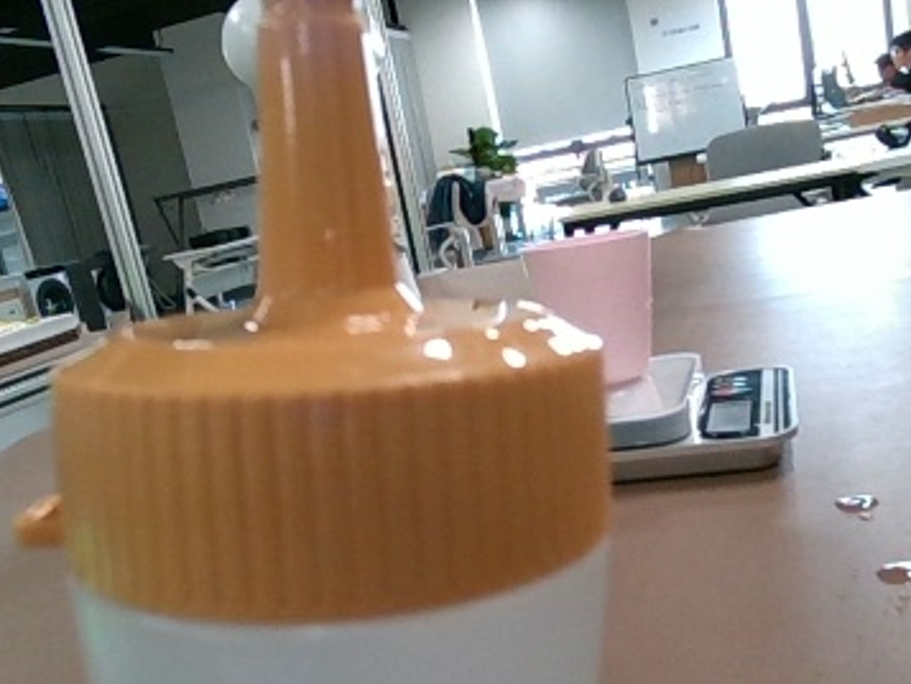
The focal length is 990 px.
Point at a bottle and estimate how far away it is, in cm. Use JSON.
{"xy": [327, 514], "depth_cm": 7.3}
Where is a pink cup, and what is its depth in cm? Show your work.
Location: (593, 282)
Edge pixels: (549, 307), (649, 307)
Size in pixels = 649 - 549 = 100 px
Real size ≈ 5.7 cm
Distance = focal length × real size / size in pixels = 990 × 5.7 / 100 = 56.4 cm
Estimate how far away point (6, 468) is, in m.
0.84
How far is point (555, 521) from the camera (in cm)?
8.2
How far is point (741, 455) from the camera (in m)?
0.49
